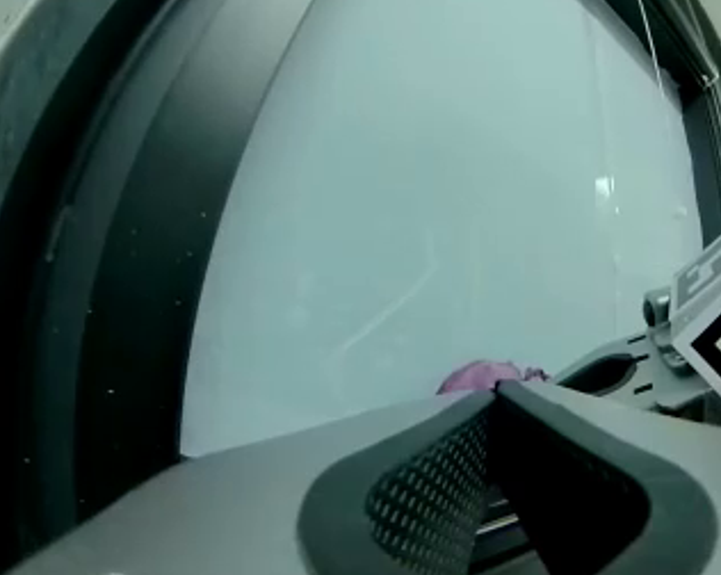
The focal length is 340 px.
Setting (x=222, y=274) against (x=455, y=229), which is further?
(x=455, y=229)

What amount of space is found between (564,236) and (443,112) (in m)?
0.177

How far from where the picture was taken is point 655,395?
129mm

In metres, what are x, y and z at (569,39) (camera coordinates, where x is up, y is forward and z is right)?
(0.345, 0.335, 0.265)

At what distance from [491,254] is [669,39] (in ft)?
2.293

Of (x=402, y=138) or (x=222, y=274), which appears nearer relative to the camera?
(x=222, y=274)

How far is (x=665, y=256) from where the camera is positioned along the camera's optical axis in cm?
39.0

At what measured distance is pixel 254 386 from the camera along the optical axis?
20.5 centimetres

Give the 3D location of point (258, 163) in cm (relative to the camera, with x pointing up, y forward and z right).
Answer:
(7.3, 21.2, -6.5)

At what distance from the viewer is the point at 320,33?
0.734ft

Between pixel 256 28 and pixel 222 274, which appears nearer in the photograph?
pixel 256 28

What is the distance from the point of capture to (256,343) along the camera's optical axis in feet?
0.681

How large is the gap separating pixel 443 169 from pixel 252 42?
0.171 m

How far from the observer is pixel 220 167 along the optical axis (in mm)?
126

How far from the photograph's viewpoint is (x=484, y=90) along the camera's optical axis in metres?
0.275

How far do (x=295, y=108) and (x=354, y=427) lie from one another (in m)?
0.203

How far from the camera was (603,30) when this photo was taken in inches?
14.81
